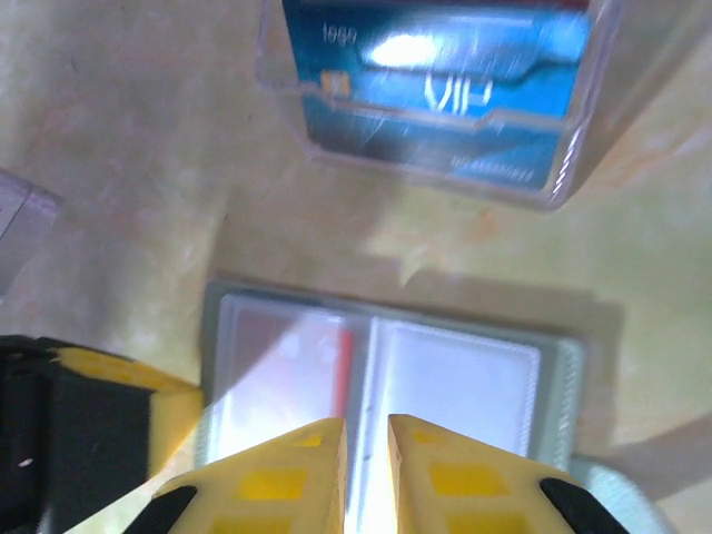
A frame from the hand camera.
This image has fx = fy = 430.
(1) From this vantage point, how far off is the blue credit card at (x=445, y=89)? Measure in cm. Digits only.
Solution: 13.4
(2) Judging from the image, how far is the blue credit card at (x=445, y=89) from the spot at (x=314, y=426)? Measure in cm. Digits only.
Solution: 10.6
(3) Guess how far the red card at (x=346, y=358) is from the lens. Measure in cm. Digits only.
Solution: 17.4
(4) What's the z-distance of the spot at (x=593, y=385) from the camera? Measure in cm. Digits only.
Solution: 15.0
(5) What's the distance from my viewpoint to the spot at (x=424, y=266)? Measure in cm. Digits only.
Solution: 17.1
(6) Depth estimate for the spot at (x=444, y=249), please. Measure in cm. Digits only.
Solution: 16.8
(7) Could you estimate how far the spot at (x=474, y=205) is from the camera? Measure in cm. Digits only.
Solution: 16.3
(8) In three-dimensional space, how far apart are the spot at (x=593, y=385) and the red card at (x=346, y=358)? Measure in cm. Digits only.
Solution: 9.0
